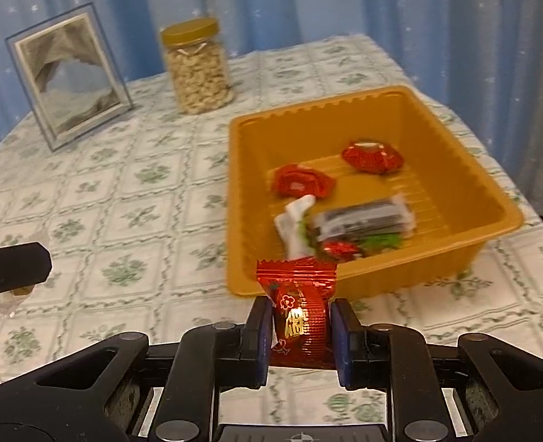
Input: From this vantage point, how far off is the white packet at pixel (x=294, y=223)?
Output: Close to 0.378 m.
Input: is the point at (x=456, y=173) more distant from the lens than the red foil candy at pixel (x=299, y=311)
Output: Yes
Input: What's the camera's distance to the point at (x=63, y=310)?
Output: About 0.382 m.
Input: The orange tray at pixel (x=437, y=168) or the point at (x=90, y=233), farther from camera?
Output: That's the point at (x=90, y=233).
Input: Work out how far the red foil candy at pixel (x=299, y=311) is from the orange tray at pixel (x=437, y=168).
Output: It's about 0.298 m.
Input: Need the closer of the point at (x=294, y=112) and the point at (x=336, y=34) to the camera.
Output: The point at (x=294, y=112), by the look of it.
